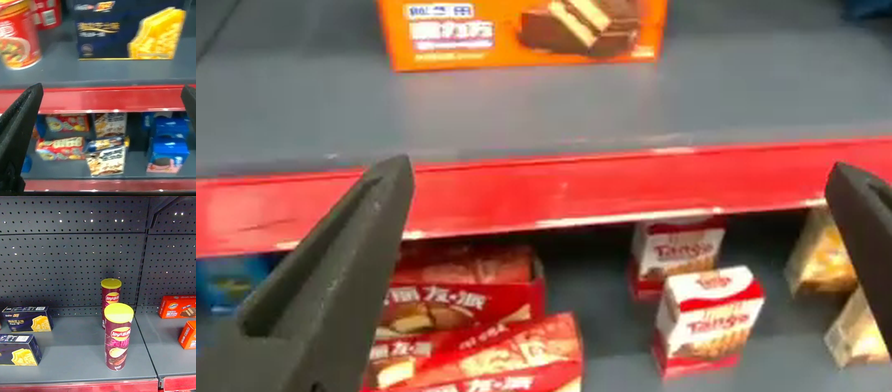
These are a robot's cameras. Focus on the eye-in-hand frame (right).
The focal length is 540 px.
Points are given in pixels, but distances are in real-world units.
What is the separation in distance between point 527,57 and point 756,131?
0.16 m

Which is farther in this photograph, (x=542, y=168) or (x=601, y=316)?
(x=601, y=316)

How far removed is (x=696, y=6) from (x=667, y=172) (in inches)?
8.06

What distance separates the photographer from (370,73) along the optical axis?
14.27 inches

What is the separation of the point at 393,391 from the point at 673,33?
41.4 centimetres

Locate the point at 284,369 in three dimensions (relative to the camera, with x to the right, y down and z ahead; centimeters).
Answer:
(-3.4, 2.3, 7.3)

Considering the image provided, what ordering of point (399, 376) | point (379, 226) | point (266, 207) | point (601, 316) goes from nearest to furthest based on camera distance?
point (379, 226)
point (266, 207)
point (399, 376)
point (601, 316)

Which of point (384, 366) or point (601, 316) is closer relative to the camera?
point (384, 366)

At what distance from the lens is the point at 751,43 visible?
0.39 m

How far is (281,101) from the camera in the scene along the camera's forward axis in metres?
0.34

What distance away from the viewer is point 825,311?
0.70m

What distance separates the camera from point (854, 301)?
23.84 inches

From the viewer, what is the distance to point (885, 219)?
0.10m

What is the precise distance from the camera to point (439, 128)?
1.039 feet

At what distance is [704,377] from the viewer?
64.1 cm

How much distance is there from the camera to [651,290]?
707 mm

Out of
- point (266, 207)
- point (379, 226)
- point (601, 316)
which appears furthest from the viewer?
point (601, 316)

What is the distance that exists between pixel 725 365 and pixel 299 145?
54.5 centimetres

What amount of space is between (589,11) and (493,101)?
85mm

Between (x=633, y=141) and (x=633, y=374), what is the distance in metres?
0.42

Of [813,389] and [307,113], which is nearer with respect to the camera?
[307,113]

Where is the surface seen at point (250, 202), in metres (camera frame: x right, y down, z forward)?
(-0.154, 0.004, 0.296)

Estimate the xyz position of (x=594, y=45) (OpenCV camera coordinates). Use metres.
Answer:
(0.035, -0.101, 0.361)
